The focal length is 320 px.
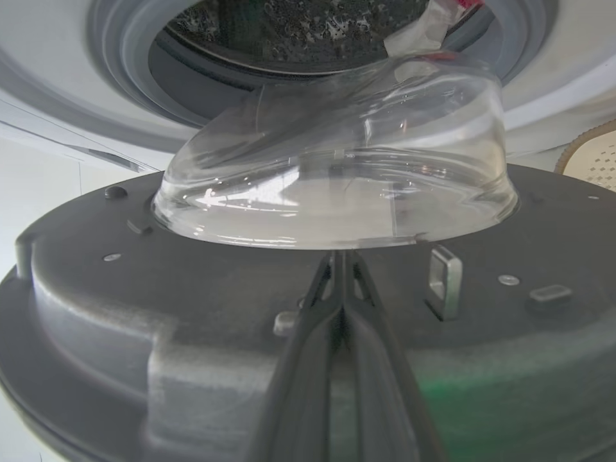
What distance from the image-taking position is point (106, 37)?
0.607 ft

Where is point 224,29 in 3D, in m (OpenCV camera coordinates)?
(-0.080, -0.191, 0.302)

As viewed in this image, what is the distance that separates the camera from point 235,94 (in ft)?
1.073

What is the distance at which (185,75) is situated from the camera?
27.6cm

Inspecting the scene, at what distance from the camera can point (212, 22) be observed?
28.7 cm

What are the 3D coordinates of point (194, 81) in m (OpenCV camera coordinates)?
(-0.101, -0.133, 0.286)

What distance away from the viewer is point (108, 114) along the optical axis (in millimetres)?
306

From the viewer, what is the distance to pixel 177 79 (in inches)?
10.57

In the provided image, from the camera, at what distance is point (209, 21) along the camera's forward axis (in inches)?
11.16

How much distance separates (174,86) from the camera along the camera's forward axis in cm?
26.5
